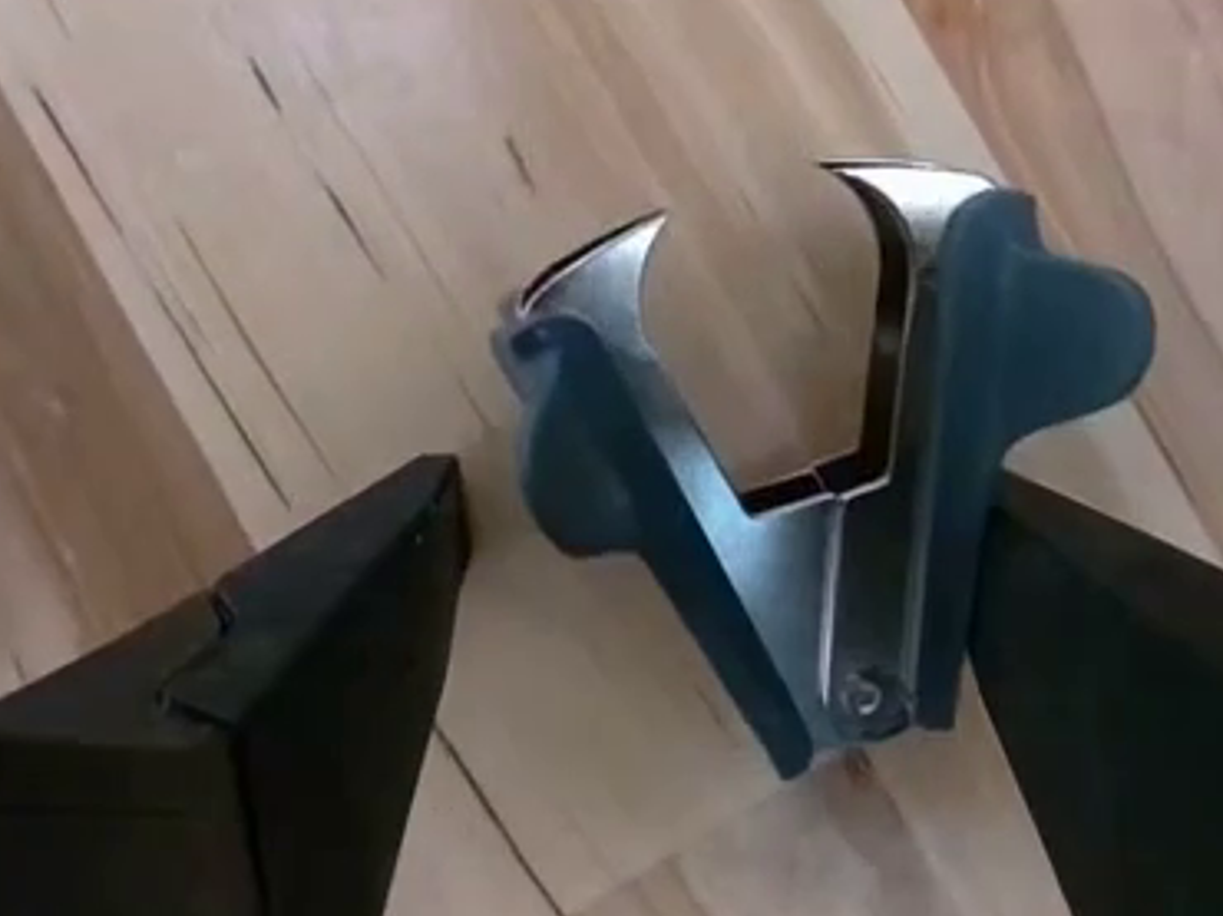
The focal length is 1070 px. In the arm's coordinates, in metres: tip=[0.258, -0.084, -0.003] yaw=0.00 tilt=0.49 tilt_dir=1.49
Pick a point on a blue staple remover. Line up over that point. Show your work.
Blue staple remover: pixel (824, 507)
Spot straight below the gripper: (715, 530)
Offset right in the picture ≈ 0.008 m
Offset up in the picture ≈ 0.002 m
Picture right, in the arm's axes = (cos(yaw), sin(yaw)) = (cos(0.00), sin(0.00)) = (1.000, 0.000)
Picture up, in the arm's axes = (-sin(yaw), cos(yaw)) = (0.000, 1.000)
Move = offset right × picture right + offset up × picture up = 0.008 × (1.000, 0.000) + 0.002 × (0.000, 1.000) = (0.008, 0.002) m
New position = tip + move = (0.258, -0.084) + (0.008, 0.002) = (0.266, -0.082) m
Distance to move = √(0.008² + 0.002²) = 0.008 m
Lined up before the move (within 0.02 m)? 0.008 < 0.02, so yes
